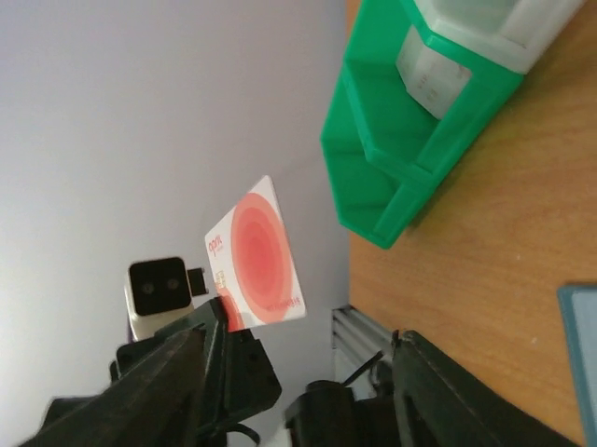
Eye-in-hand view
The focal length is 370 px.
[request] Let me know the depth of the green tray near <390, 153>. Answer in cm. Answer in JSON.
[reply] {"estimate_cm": 33.3}
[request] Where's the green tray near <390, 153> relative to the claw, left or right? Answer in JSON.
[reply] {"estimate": "right"}
